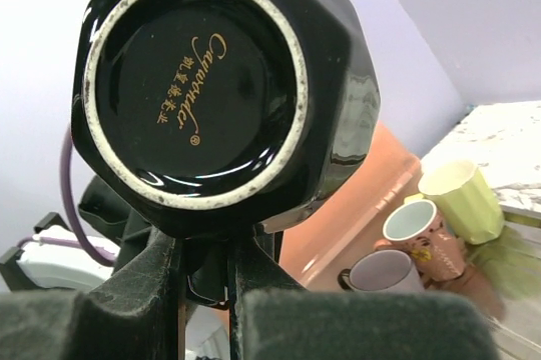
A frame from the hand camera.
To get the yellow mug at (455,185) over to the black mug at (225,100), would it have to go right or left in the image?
left

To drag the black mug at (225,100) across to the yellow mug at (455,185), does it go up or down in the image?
down

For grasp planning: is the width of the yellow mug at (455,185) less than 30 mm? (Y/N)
N

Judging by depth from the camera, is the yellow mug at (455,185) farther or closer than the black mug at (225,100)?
farther

